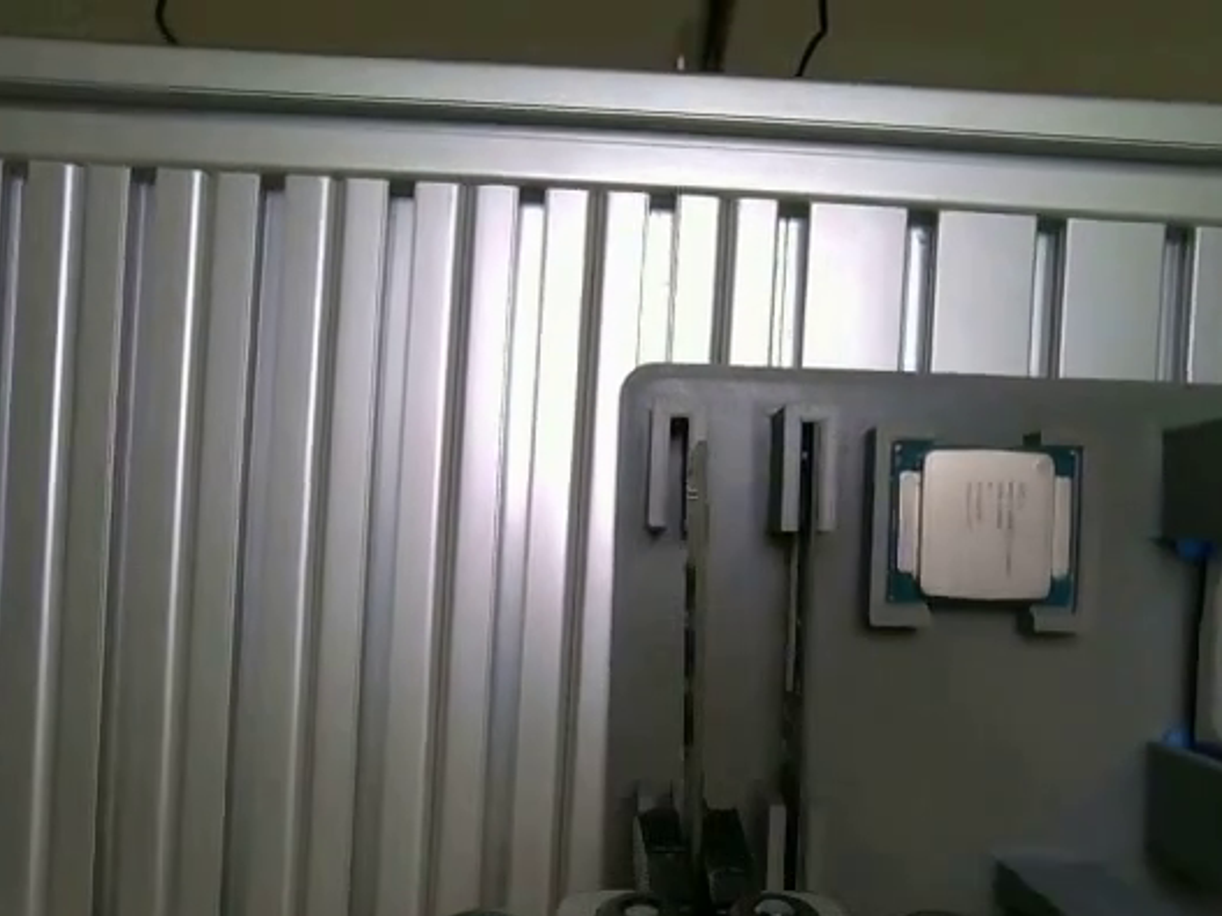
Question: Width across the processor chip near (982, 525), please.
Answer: 2.1 inches

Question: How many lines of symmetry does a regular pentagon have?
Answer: A regular pentagon has five lines of symmetry.

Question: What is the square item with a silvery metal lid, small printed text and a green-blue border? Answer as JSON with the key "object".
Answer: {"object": "computer processor (CPU)"}

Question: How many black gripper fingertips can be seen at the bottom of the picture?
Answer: Two fingertips

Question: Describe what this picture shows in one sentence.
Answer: A gripper reaches over a dark grey holder carrying computer parts, which sits on a silver slotted metal surface.

